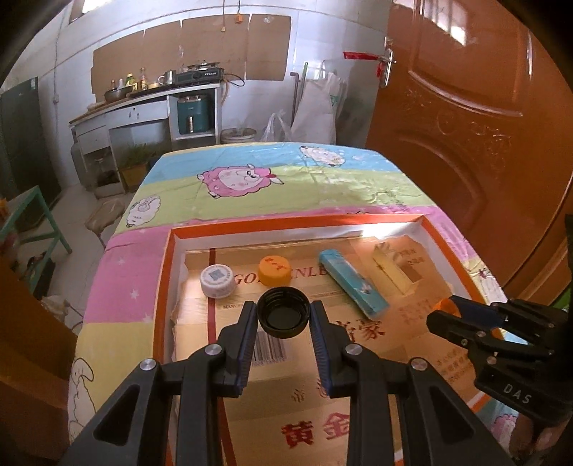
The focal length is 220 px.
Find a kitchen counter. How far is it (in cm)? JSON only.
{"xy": [143, 104], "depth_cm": 95.7}
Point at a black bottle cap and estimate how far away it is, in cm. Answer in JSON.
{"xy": [282, 313], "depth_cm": 12.0}
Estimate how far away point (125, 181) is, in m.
1.333
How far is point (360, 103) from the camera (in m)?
1.155
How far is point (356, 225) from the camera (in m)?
0.234
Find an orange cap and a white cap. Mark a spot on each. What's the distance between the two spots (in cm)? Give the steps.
Orange cap: pixel (273, 270), depth: about 18.8 cm
White cap: pixel (216, 281), depth: about 17.3 cm
Offset in the image plane: about 4.7 cm
Depth offset = 18.8 - 17.3 = 1.5 cm
Straight-line distance = sqrt(offset in the image plane^2 + depth offset^2) = sqrt(4.7^2 + 1.5^2) = 4.9 cm
